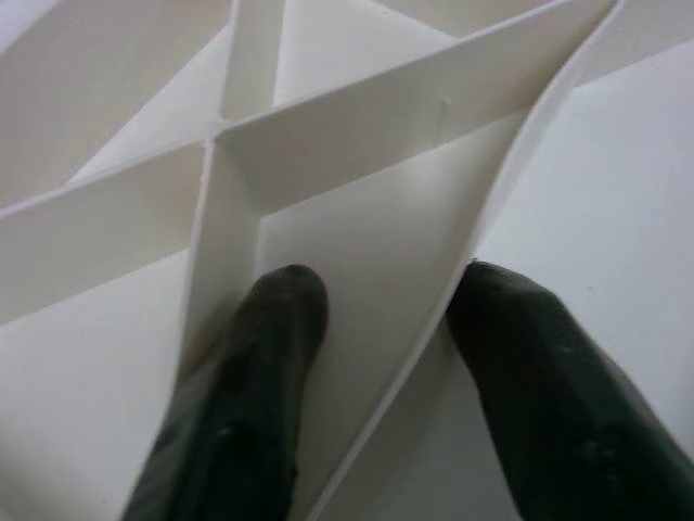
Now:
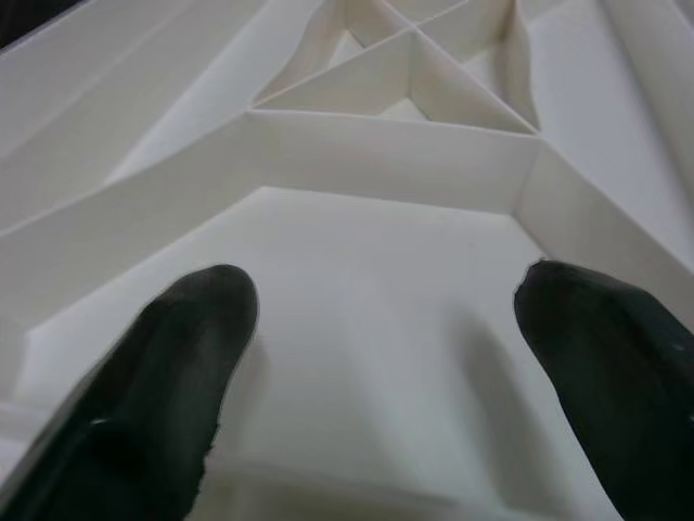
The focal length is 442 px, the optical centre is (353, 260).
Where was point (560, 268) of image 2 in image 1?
on the gripper
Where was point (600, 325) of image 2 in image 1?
on the gripper
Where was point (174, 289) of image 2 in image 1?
on the gripper
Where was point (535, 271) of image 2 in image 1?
on the gripper
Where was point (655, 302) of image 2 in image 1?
on the gripper
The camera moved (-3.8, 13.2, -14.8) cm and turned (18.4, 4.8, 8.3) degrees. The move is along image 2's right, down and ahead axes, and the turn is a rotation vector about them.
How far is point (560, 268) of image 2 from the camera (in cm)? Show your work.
In image 1: it moves with the camera, so can't triangulate
Depth by eye: about 8.9 cm
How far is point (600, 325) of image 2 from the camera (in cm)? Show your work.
In image 1: it moves with the camera, so can't triangulate
Depth by eye: about 7.3 cm
